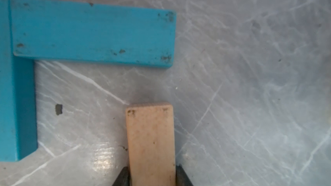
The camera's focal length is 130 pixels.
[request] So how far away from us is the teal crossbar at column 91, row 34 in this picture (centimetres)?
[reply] approximately 7.3 centimetres
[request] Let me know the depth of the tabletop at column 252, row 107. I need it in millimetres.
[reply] approximately 97 millimetres
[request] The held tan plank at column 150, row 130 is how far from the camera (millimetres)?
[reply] approximately 80 millimetres
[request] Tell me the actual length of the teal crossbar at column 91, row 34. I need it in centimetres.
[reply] approximately 9.0 centimetres
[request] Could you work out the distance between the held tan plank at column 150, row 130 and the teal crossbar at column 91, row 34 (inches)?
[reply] approximately 2.4 inches
